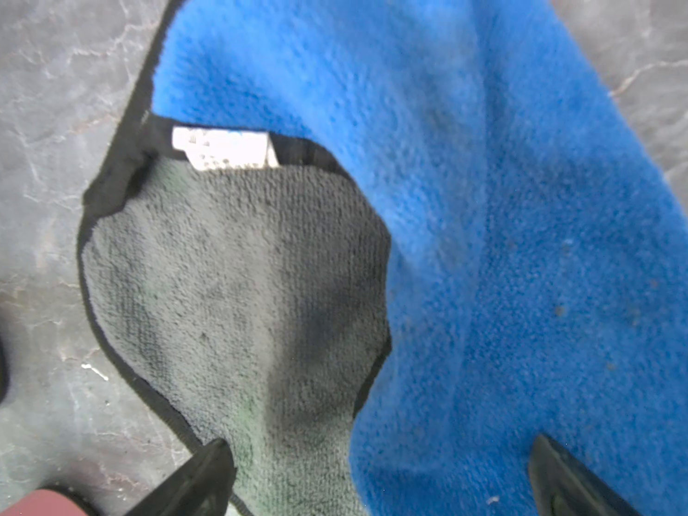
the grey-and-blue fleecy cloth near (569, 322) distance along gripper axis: 0.4 in
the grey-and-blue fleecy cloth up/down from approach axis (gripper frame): up by 1.5 in
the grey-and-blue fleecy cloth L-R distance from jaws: right by 2.0 in
